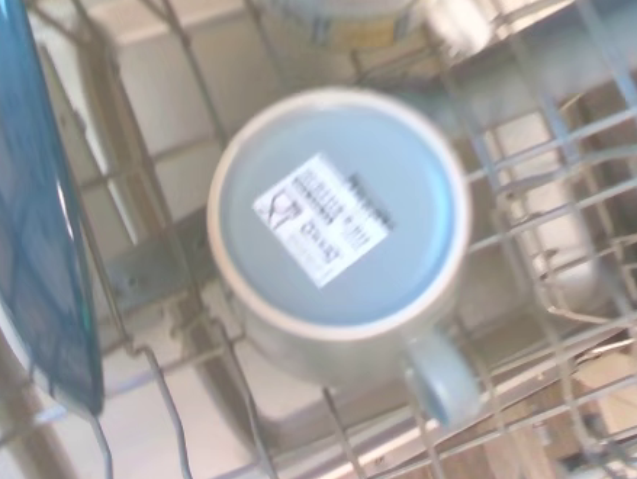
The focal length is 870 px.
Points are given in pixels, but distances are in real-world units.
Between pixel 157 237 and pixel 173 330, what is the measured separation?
0.683ft

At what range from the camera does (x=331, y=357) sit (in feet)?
0.866

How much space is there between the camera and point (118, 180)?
0.606 meters

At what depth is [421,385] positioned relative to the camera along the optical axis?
0.272 meters

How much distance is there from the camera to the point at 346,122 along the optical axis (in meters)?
0.260

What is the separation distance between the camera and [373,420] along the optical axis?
0.626 meters

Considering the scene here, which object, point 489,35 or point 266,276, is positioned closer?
point 266,276

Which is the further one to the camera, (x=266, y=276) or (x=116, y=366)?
(x=116, y=366)

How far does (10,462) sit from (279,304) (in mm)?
374

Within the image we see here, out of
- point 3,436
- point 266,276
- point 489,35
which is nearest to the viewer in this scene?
point 266,276

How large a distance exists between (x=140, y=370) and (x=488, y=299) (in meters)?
0.279

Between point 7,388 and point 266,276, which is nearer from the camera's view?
point 266,276

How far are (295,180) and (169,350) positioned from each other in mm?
368

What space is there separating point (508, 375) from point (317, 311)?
47.0 cm

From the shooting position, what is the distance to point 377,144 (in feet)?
0.846

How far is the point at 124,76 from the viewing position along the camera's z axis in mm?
630

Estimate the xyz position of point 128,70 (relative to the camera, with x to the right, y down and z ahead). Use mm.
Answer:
(-135, -120, 633)

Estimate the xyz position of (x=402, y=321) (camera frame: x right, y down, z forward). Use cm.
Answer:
(2.4, 2.3, 24.2)

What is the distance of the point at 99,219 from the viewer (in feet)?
1.929

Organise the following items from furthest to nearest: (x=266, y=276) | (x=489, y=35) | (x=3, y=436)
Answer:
(x=3, y=436) > (x=489, y=35) > (x=266, y=276)

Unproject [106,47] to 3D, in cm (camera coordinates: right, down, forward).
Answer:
(-14.9, -13.6, 63.0)

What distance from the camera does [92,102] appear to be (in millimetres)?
612
